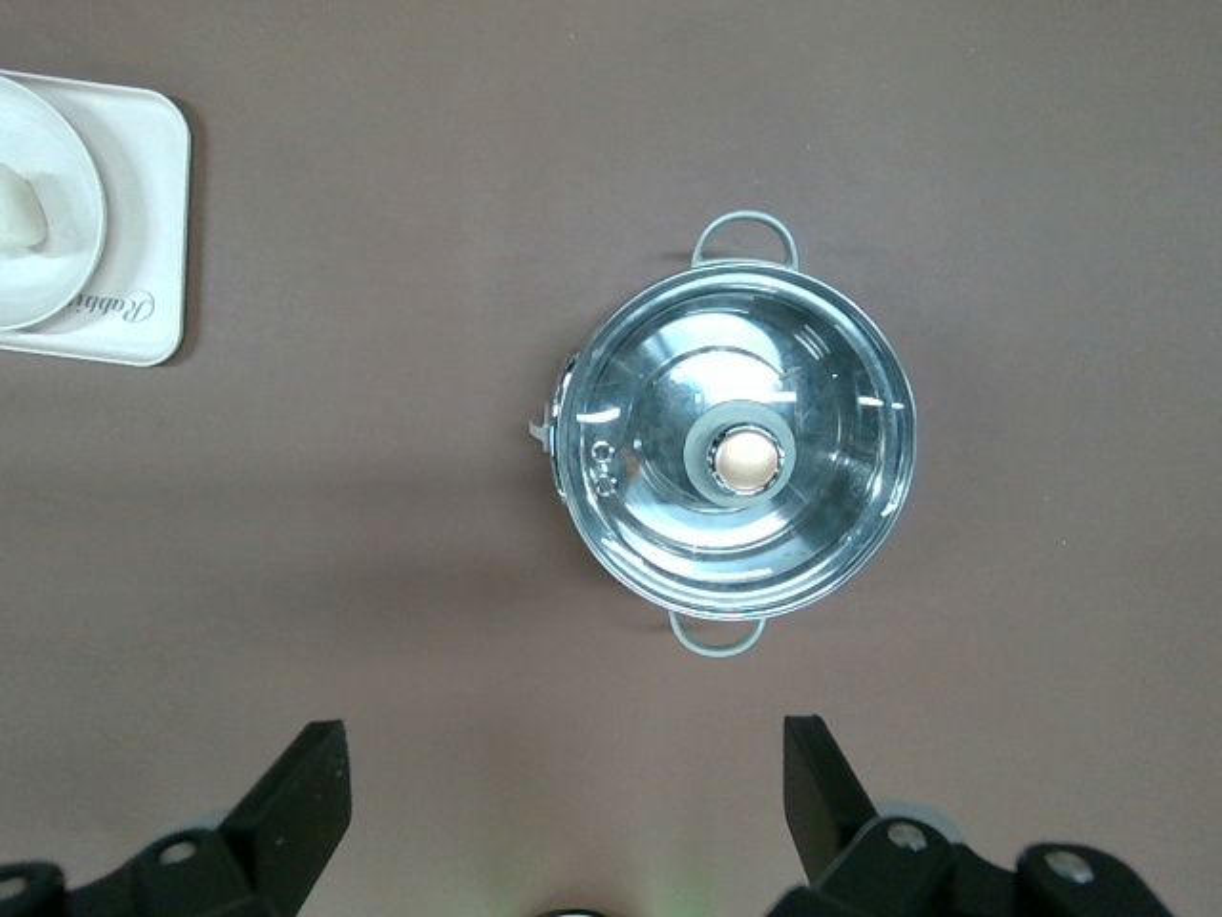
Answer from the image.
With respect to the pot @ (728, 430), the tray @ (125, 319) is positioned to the left in the frame.
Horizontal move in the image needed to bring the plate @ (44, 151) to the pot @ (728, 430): right.
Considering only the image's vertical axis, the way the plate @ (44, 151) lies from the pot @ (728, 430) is up.
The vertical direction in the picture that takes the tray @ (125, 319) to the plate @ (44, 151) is up.
